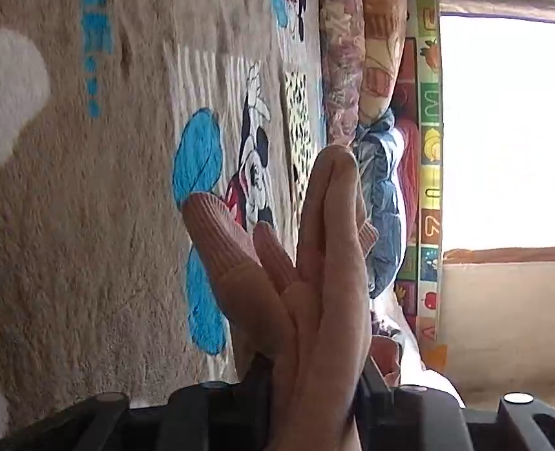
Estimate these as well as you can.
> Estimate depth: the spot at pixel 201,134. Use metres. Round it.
0.44 metres
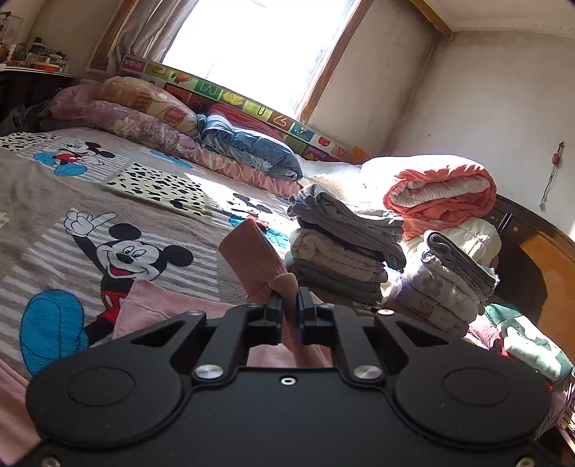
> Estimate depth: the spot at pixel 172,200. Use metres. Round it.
0.64 metres
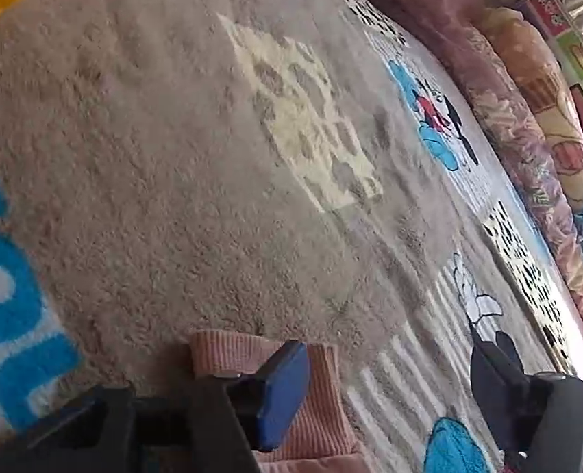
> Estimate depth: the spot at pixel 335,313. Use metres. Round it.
0.26 metres
